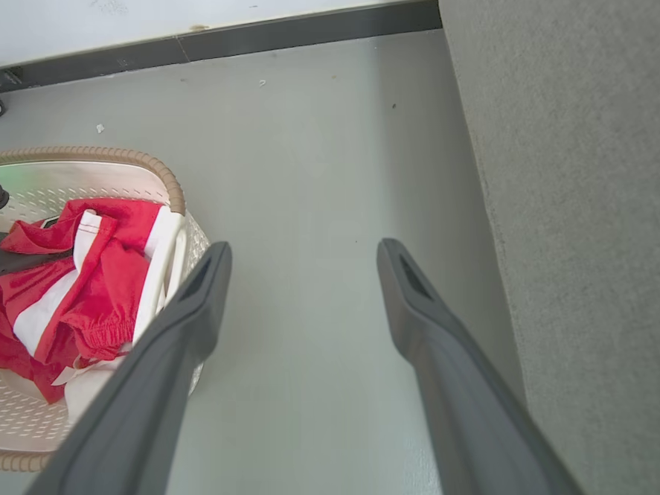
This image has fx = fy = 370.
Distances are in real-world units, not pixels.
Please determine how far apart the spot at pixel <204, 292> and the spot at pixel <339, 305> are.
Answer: 306 millimetres.
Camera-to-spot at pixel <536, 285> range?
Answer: 210 millimetres.
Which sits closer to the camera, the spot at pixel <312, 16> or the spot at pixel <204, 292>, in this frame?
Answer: The spot at pixel <204, 292>.
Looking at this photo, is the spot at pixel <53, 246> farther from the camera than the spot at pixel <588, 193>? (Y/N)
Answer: Y.
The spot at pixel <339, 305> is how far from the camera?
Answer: 383 millimetres.
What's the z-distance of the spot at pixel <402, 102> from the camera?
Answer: 473 millimetres.
